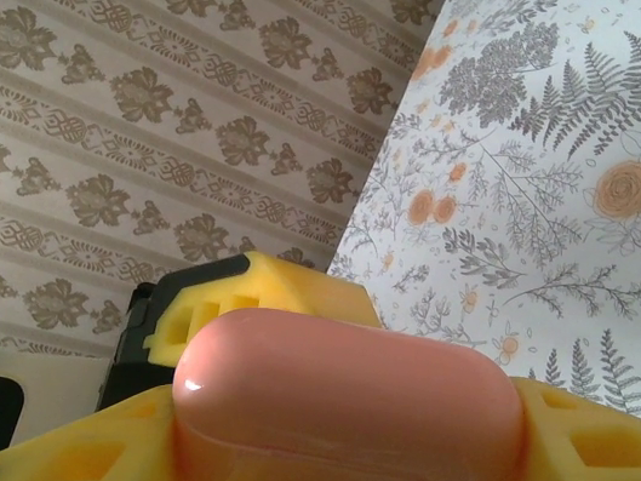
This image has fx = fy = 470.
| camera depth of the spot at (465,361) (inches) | 3.1 |
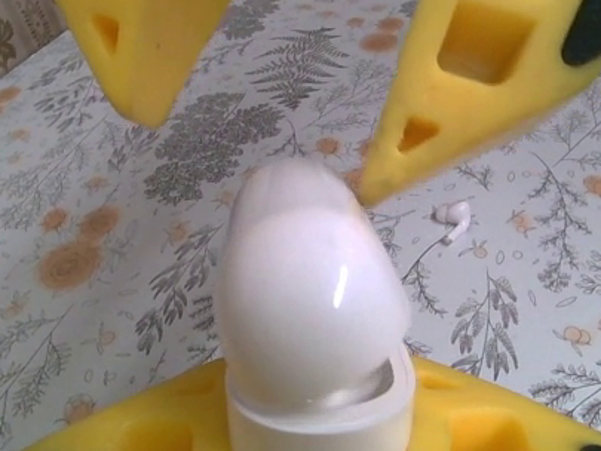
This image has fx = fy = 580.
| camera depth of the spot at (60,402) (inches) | 13.2 |
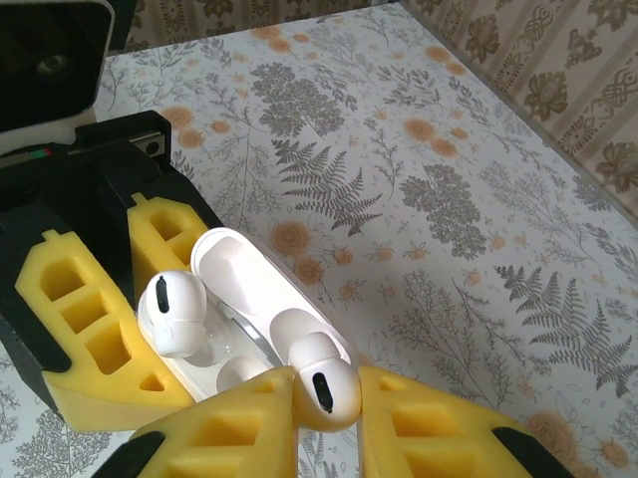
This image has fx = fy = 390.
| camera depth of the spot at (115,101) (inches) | 18.6 |
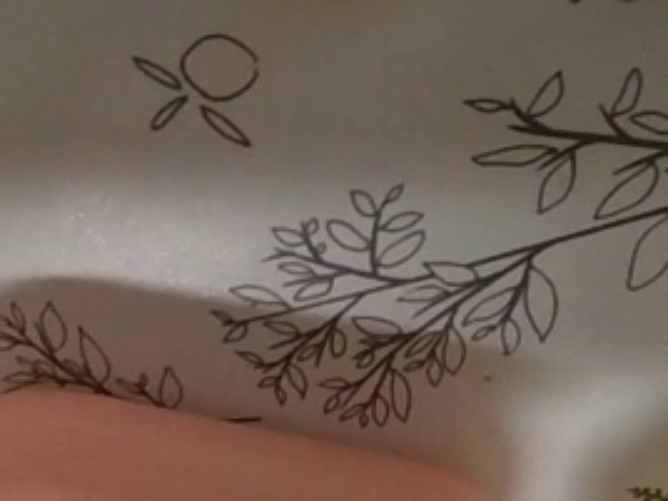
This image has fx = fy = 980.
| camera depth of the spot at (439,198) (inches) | 3.3 |
